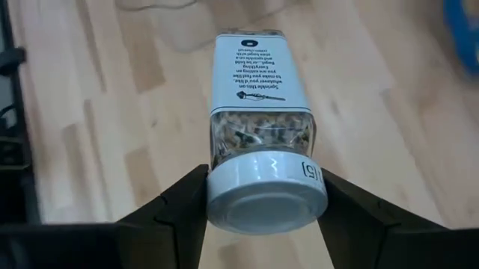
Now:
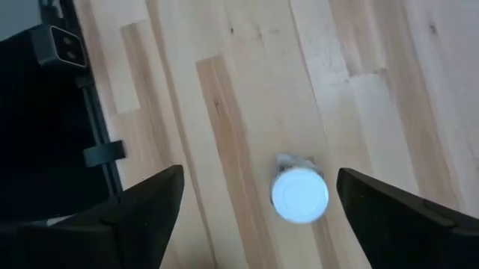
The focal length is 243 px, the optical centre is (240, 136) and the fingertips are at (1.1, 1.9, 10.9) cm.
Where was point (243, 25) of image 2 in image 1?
[164, 119]
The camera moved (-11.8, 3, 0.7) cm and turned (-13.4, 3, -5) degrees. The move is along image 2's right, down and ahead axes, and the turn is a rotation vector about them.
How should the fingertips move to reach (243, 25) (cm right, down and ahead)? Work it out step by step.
Same point in image 1: (164, 119)
Lens distortion: small
Without the rotation = (164, 119) rotated by (13.4, -3, 5) degrees = (150, 51)
Parallax in x = 150 − 243 = -93 px
Pixels from centre = 150 − 240 = -90 px
Depth = (focal length × move right − pixels from centre × move ahead) ÷ parallax = (243 × (-11.8) − (-90) × 0.7) ÷ (-93) = (-2867.4 − (-63)) ÷ (-93) = -2804.4 ÷ (-93) = 30.2 cm
Right of the camera = (x − centre x) × depth ÷ focal length = (243 − 240) × 30.2 ÷ 243 = 0.4 cm
Down from the camera = (y − centre y) × depth ÷ focal length = (25 − 136) × 30.2 ÷ 243 = -13.8 cm
From the fingertips = (right, down, depth) − fingertips = (0.4, -13.8, 30.2) − (1.1, 1.9, 10.9) = (-0.7, -15.7, 19.3) cm
If I closed now, would that point be between the fingertips? no
